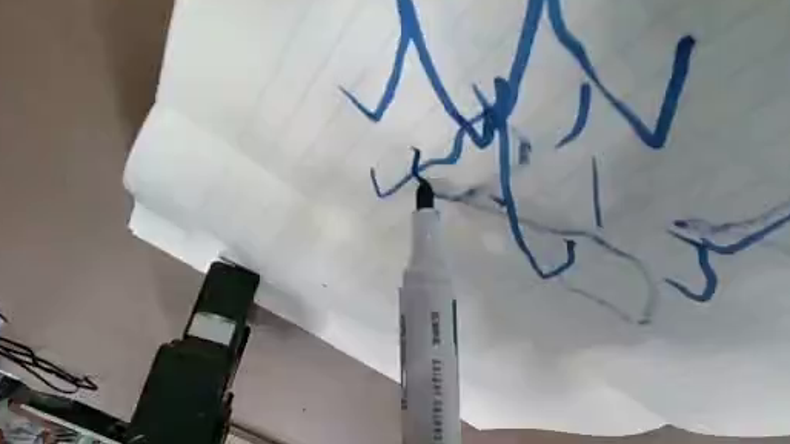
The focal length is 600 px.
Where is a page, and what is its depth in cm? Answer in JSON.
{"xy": [681, 137], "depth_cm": 11.5}
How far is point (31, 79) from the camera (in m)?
0.191
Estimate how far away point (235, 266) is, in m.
0.255
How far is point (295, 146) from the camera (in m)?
0.159
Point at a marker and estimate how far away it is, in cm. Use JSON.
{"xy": [429, 344], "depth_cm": 13.9}
